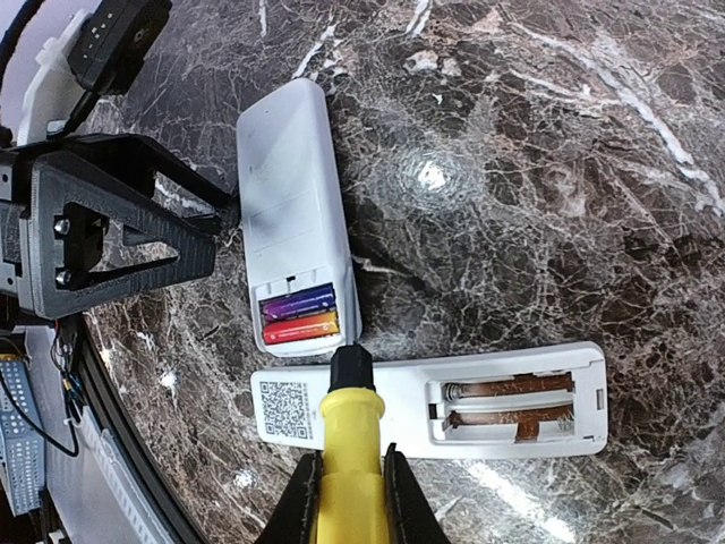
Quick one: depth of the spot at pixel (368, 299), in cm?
16.7 centimetres
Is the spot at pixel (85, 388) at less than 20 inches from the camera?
yes
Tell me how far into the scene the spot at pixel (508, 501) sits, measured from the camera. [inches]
5.0 inches
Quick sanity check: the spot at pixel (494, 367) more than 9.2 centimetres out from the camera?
yes
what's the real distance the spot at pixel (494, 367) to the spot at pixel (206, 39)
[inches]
12.0 inches
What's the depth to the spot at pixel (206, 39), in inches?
10.1 inches
